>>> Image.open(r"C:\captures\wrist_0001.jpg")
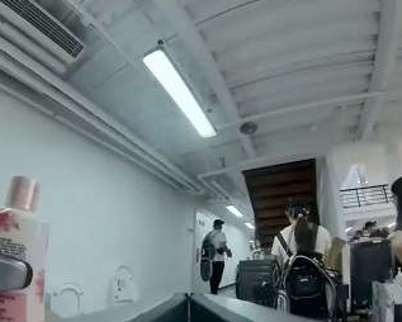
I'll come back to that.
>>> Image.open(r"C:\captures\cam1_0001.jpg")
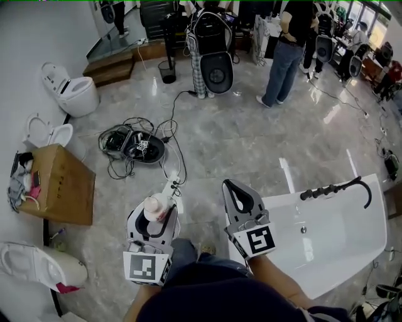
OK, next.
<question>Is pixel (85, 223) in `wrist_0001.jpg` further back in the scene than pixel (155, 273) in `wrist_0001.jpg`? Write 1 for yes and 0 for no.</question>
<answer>0</answer>
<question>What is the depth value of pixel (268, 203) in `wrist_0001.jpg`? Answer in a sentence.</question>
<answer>Looking through the camera, pixel (268, 203) in `wrist_0001.jpg` is about 3.75 m away.</answer>
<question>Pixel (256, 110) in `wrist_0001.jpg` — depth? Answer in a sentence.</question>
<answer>The range from the camera to pixel (256, 110) in `wrist_0001.jpg` is 2.45 m.</answer>
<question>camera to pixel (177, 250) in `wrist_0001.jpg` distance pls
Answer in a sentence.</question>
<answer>Looking through the camera, pixel (177, 250) in `wrist_0001.jpg` is about 3.40 m away.</answer>
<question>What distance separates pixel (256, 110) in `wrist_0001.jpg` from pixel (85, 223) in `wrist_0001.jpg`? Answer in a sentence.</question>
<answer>distance from pixel (256, 110) in `wrist_0001.jpg` to pixel (85, 223) in `wrist_0001.jpg` is roughly 2.53 m</answer>
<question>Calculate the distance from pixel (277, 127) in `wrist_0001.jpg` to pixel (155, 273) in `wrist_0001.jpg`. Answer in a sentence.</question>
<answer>The distance of pixel (277, 127) in `wrist_0001.jpg` from pixel (155, 273) in `wrist_0001.jpg` is about 2.95 m.</answer>
